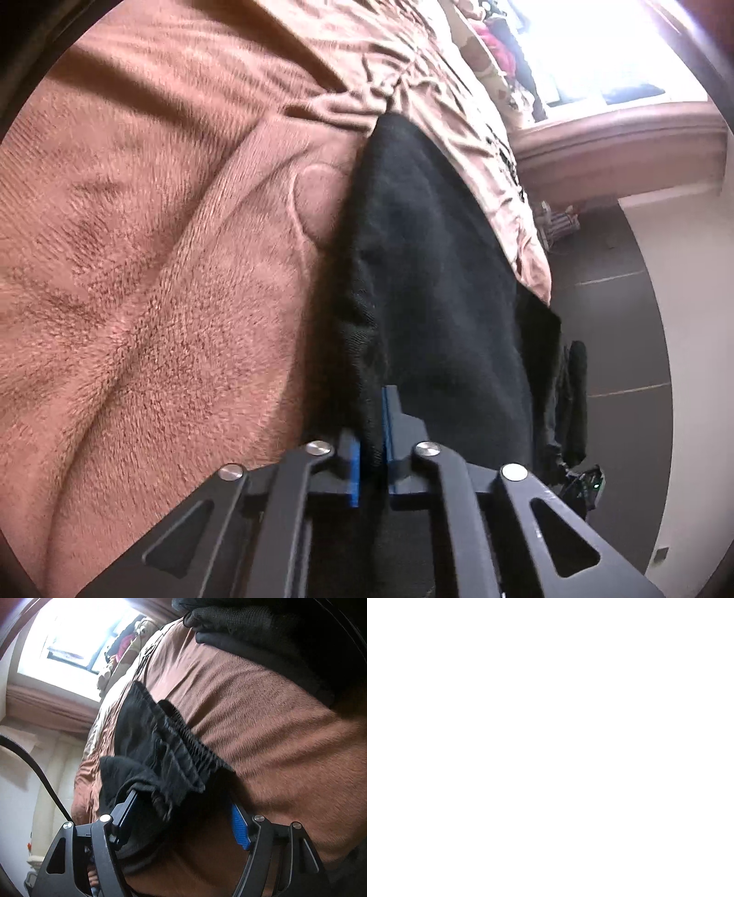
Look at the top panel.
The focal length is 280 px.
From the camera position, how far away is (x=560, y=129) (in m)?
1.020

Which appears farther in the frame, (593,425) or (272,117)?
(593,425)

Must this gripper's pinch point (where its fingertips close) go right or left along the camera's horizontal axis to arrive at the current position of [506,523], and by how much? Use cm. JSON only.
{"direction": "right", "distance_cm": 3.5}

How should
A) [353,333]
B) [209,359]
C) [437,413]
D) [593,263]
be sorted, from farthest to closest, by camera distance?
[593,263], [437,413], [353,333], [209,359]

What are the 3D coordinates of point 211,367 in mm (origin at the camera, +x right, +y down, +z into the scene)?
(-49, 15, 78)

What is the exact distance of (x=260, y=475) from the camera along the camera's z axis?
0.067 metres

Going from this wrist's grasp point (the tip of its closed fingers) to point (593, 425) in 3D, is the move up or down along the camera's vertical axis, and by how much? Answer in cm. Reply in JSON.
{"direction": "down", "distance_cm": 53.9}

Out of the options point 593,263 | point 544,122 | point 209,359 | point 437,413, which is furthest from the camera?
point 593,263

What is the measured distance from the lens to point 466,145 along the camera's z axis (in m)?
0.358

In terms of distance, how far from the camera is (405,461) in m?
0.074

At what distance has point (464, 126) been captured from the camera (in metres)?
0.364

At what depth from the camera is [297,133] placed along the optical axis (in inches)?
4.65

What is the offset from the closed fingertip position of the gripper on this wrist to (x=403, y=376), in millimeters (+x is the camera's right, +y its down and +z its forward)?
(17, -7, 1)

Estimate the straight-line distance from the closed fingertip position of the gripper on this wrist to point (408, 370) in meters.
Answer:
0.022

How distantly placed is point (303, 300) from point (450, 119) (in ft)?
1.301

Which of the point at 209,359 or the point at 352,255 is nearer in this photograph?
the point at 209,359

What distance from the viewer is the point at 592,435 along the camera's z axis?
3.481 ft

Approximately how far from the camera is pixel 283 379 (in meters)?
0.099

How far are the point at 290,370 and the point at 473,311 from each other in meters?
0.128

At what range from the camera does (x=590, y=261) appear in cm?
139.0

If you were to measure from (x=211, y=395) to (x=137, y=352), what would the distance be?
27 millimetres

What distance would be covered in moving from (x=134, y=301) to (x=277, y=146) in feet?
0.300

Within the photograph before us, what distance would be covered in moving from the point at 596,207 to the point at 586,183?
26.1 cm

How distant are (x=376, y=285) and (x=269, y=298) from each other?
4.7 cm

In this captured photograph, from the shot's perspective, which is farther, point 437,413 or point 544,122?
point 544,122

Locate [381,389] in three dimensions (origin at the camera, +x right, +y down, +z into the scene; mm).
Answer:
(5, 28, 107)

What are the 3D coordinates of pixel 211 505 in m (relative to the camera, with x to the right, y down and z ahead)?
(-0.040, 0.047, 0.051)
